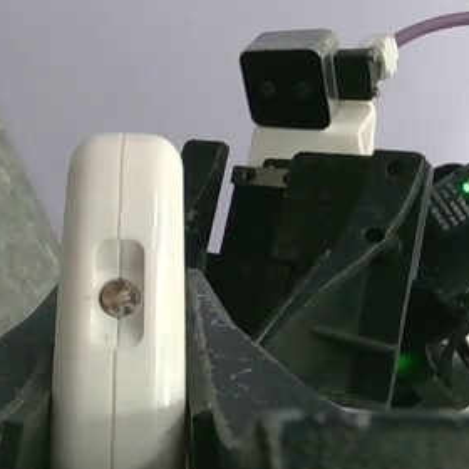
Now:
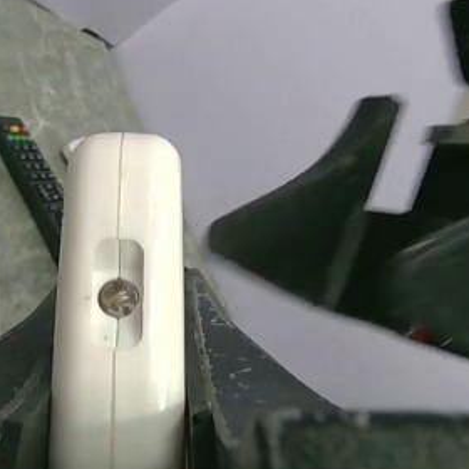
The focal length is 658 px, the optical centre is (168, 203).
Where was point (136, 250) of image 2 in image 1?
moved
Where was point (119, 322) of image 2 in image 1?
moved
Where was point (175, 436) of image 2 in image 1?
on the gripper
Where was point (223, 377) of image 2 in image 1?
on the gripper
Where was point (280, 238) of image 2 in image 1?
hidden
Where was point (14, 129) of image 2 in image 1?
out of view
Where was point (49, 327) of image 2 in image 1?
on the gripper
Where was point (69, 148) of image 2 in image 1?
out of view
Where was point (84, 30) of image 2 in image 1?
out of view
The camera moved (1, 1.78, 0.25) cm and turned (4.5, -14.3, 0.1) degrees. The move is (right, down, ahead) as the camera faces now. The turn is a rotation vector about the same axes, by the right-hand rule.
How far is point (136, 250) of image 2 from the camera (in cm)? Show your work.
In image 1: it moved, so can't triangulate
Estimated depth: about 8.6 cm
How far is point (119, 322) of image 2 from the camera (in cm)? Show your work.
In image 1: it moved, so can't triangulate
Estimated depth: about 8.2 cm
